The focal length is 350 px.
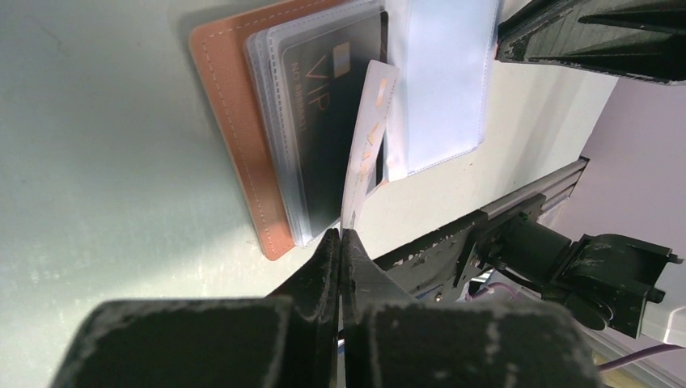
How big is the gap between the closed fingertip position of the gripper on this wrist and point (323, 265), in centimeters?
4.9

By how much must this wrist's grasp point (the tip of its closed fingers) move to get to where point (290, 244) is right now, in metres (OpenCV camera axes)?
(-0.024, 0.005, 0.015)

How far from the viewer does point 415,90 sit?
0.166 meters

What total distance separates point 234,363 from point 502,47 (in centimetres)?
18.8

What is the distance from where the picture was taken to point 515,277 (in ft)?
1.268

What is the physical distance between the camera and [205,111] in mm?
113

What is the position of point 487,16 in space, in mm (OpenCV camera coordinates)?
(70, -88, 169)

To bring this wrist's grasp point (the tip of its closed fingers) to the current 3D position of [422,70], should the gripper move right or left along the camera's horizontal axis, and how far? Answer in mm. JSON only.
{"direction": "right", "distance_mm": 38}

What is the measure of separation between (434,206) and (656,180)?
50.4 centimetres

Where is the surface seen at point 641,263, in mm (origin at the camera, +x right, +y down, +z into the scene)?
(269, 61, 312)

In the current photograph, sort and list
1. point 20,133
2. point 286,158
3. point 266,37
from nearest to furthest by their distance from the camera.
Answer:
1. point 20,133
2. point 266,37
3. point 286,158

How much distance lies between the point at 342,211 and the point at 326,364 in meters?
0.101

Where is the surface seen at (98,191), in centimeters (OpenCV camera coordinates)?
(-7.3, -0.1, 10.2)

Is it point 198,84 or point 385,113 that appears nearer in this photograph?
point 198,84

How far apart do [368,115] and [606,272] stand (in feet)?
1.004

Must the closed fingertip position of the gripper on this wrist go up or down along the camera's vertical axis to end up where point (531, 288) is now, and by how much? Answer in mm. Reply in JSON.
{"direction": "down", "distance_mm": 81}

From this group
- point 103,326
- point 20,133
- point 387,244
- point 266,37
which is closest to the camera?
point 103,326

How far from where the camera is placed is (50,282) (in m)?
0.104

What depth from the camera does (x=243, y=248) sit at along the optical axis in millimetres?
151

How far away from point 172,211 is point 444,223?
0.226m

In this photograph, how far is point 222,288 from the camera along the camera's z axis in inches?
6.04

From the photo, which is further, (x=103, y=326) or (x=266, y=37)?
(x=266, y=37)

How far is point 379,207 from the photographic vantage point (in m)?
0.212

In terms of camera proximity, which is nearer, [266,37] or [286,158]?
[266,37]

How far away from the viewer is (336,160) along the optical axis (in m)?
0.145

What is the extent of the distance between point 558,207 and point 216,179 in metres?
0.606

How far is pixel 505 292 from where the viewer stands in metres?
0.520
